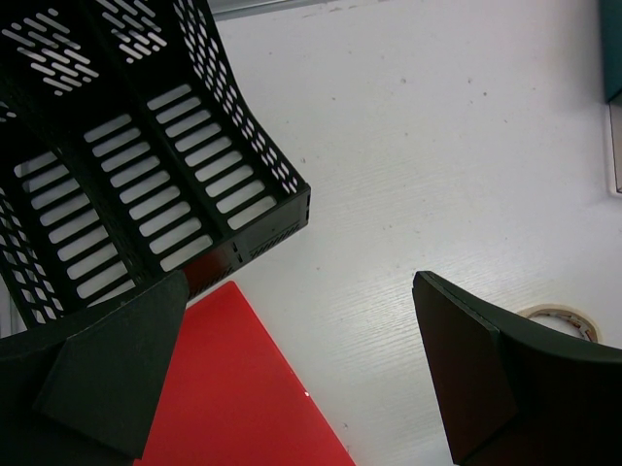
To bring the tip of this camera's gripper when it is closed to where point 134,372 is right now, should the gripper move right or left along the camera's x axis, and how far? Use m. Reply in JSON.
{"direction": "left", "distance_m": 0.045}

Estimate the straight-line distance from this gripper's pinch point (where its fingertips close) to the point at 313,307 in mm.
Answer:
241

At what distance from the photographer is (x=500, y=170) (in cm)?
44.7

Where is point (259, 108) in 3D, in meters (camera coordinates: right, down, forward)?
(-0.066, -0.159, 0.463)

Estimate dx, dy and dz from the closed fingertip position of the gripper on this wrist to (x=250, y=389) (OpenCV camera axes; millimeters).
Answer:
(-53, 124, 200)

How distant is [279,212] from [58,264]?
24.1cm

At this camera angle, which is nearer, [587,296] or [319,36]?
[587,296]

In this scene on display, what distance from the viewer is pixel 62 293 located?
0.369 m

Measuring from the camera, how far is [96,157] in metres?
0.427

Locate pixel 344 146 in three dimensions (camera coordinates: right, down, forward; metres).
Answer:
(0.036, -0.109, 0.450)

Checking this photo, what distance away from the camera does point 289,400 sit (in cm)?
34.8

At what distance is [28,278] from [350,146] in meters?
0.348

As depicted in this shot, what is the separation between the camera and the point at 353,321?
0.381m

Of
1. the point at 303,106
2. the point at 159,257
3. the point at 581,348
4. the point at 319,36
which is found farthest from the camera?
the point at 319,36

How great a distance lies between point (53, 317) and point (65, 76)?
243 millimetres

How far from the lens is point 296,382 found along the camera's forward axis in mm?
354

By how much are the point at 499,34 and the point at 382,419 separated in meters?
0.520

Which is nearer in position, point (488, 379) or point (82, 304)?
point (488, 379)

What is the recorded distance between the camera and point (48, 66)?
1.201 ft

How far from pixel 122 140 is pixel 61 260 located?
0.152m

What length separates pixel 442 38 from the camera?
20.25 inches

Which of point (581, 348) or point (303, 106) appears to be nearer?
point (581, 348)

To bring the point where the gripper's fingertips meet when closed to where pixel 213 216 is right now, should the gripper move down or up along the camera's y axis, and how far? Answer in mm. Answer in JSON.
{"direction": "up", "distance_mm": 39}

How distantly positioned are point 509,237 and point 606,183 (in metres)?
0.150

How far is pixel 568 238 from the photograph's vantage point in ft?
1.378

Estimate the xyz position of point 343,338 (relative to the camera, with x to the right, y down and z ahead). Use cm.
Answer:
(2.9, 9.9, 37.5)

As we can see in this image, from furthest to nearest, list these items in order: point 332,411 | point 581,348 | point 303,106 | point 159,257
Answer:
point 303,106, point 159,257, point 332,411, point 581,348
